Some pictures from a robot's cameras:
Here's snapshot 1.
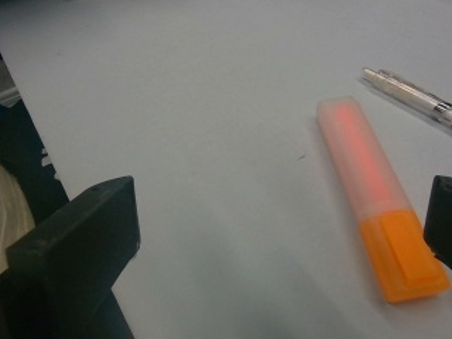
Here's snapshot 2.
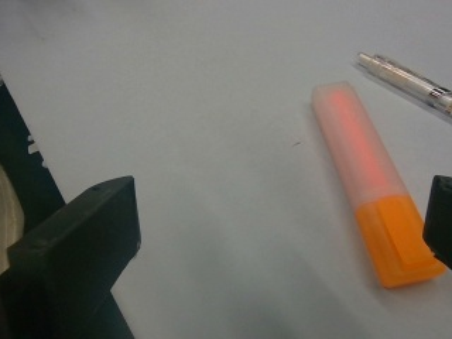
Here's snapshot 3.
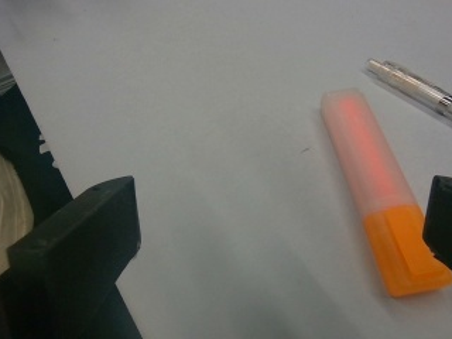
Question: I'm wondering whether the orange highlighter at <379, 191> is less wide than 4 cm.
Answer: yes

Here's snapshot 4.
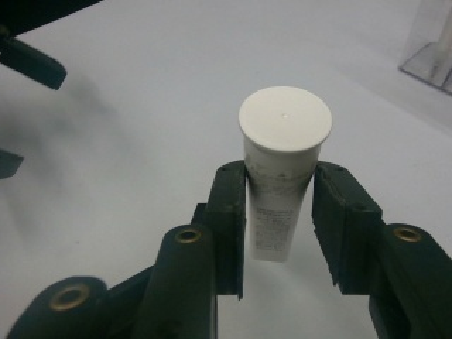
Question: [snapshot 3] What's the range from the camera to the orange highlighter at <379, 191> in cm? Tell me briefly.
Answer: Approximately 14.9 cm.

